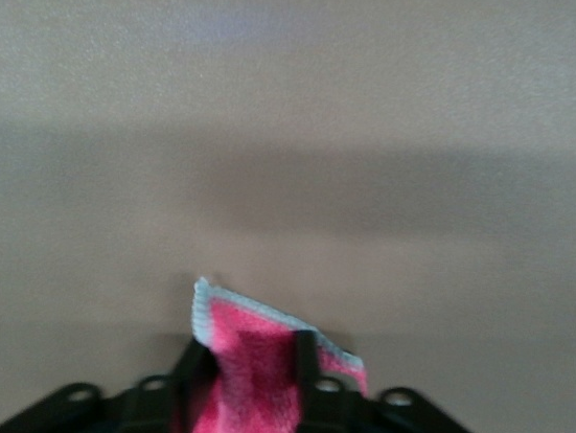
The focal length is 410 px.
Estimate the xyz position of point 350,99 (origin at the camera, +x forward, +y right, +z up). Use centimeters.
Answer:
(13.4, 2.1, 3.9)

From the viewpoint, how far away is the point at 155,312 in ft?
0.481

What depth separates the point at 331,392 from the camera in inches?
4.52

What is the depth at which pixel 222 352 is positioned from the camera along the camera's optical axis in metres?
0.137

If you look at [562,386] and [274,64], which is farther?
[562,386]

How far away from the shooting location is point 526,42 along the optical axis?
13.2 cm

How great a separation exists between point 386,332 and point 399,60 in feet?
0.317

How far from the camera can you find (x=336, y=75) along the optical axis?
0.432ft

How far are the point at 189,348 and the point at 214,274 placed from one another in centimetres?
2.7

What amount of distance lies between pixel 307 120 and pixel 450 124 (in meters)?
0.048

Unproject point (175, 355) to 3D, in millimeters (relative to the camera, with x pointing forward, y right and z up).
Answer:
(152, -42, -52)

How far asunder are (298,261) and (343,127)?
0.162 feet

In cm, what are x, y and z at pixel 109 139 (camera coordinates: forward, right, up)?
(13.3, -6.0, 2.6)

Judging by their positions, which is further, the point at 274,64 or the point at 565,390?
the point at 565,390

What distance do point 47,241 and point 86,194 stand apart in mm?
22

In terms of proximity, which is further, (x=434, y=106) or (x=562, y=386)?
(x=562, y=386)

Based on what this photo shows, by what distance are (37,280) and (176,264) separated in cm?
5.0

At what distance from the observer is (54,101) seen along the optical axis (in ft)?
0.425

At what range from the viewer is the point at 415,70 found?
132 mm

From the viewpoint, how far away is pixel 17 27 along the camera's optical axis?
0.124 metres

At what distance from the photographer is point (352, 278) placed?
0.483 feet
